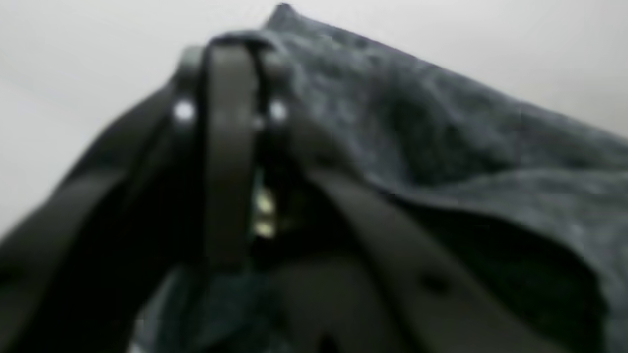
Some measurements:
i need the depth for the surface at (0,227)
A rough figure will do.
0.21 m
farther from camera: the surface at (458,26) than the surface at (98,202)? Write 1 for yes and 0 for no.
1
Distance of the surface at (189,16) from the lens? A rough figure will do.
0.20 m
